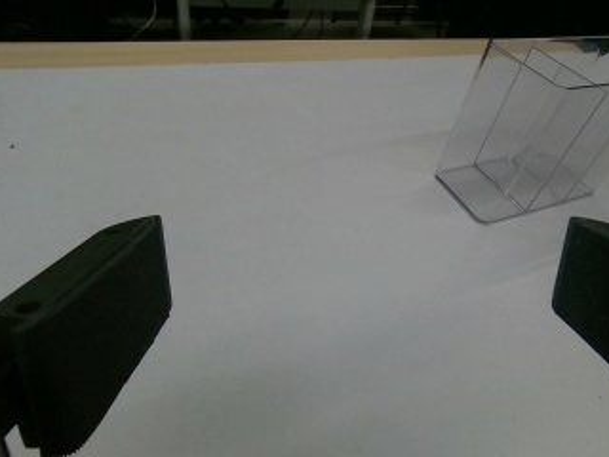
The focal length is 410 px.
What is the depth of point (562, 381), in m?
0.209
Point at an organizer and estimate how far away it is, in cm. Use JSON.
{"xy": [558, 107], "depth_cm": 22.0}
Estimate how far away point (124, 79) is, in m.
0.343
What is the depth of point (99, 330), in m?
0.069
